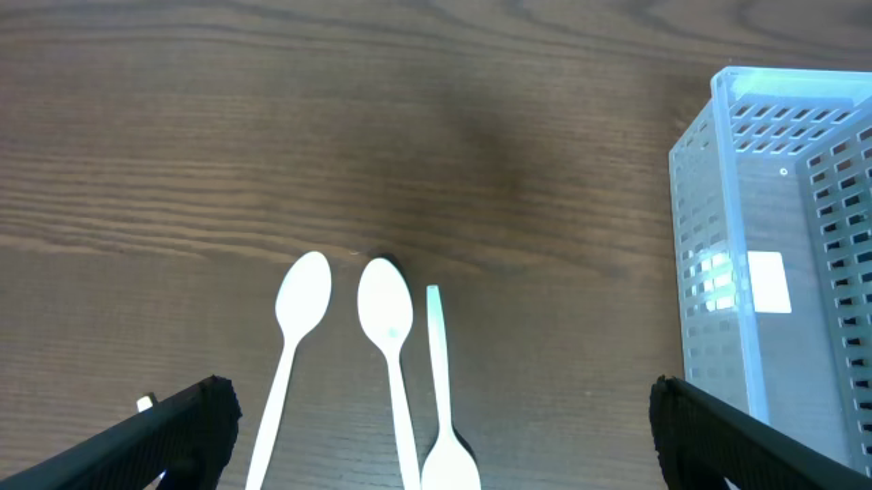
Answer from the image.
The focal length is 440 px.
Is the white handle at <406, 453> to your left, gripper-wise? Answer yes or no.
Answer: yes
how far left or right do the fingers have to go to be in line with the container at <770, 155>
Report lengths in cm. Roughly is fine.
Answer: 26 cm right
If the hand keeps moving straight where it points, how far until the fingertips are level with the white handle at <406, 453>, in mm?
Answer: 132 mm
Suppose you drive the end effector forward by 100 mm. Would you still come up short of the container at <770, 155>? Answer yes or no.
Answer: yes
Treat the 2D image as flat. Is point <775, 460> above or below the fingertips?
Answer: below
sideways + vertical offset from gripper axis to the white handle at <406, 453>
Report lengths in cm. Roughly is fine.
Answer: 2 cm left, 18 cm down
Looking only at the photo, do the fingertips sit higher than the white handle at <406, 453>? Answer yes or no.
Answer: yes
